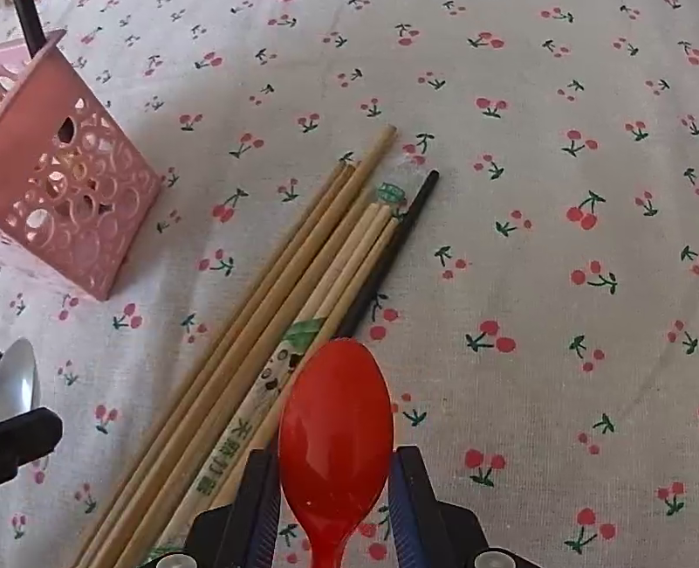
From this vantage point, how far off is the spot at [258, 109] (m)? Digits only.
0.255

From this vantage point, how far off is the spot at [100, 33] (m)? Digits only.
0.321

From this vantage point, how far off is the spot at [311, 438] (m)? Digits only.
0.115

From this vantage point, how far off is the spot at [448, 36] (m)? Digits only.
0.249

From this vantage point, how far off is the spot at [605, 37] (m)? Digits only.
0.232

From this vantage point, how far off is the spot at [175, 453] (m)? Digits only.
0.184

